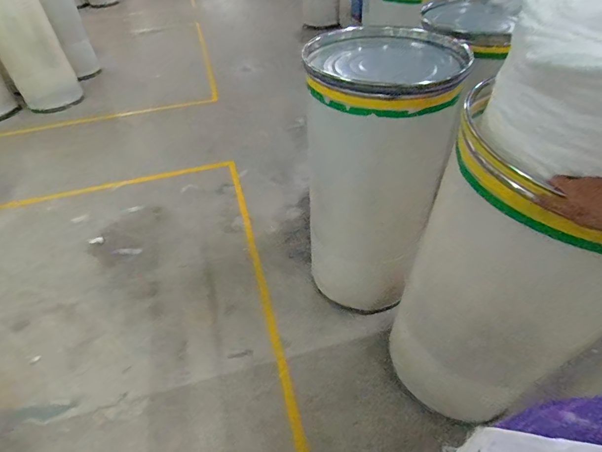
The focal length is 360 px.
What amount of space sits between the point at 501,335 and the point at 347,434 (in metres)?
0.70

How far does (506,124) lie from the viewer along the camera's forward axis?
0.62 m

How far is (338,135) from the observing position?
1202 millimetres

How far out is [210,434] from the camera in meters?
1.30

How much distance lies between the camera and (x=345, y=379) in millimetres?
1397

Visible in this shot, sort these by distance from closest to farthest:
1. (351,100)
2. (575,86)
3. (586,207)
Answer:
(575,86), (586,207), (351,100)

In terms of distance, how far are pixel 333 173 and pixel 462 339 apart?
0.69 meters

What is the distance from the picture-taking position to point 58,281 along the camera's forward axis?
1.88m

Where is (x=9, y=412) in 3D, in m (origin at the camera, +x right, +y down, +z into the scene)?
(-1.116, 0.714, 1.378)

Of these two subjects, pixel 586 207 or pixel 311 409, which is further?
pixel 311 409

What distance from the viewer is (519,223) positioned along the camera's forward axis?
2.154 feet

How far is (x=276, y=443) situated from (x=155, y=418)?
18.39 inches

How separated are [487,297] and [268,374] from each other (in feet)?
3.14

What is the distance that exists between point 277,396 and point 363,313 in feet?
1.78

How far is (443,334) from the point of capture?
3.478 ft

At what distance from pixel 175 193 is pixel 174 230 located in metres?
0.23

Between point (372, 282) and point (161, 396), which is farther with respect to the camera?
point (372, 282)

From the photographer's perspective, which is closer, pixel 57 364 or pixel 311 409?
pixel 311 409

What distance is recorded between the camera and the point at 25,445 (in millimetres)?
1319

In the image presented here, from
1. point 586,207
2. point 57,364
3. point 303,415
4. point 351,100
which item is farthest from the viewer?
point 57,364

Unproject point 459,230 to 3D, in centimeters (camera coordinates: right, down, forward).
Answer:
(34.2, 1.0, 77.7)

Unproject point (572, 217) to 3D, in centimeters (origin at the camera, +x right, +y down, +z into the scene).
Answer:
(43.1, -1.3, 57.1)

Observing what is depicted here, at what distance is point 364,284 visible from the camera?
5.285 feet
